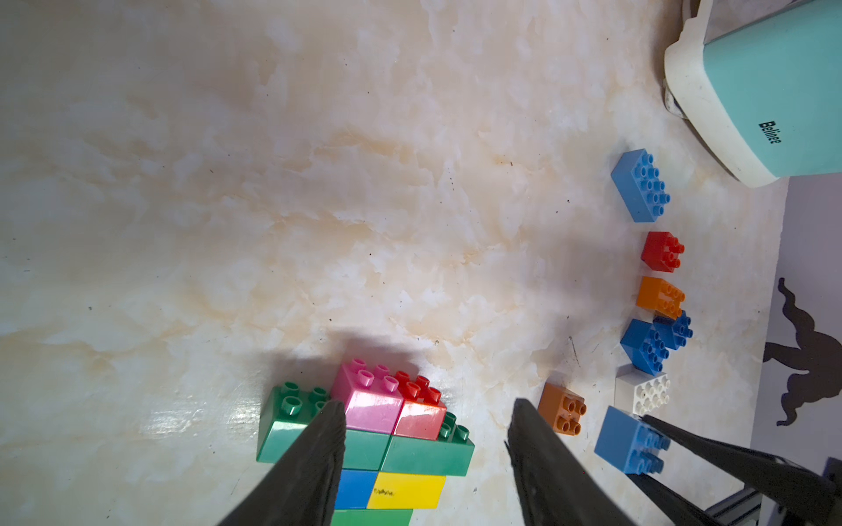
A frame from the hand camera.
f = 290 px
Question: In the camera image, is it false that the blue brick at [629, 442] isn't on the long green brick at [413, 455]'s right?
Answer: Yes.

Question: If a spotlight sweeping sideways lit the pink brick at [366, 389] first and then the blue brick at [629, 442], which way was it moving, right or left?
Answer: Right.

Question: Sweeping the pink brick at [366, 389] farther from the orange brick at [659, 296]: fingers go on which side of the pink brick at [366, 389], left or right, in the camera view?
Answer: Right.

Question: Suppose the orange brick at [659, 296] is dragged straight away from the long green brick at [413, 455]. Which way does it move in the camera's view, right or left?
Answer: Right.

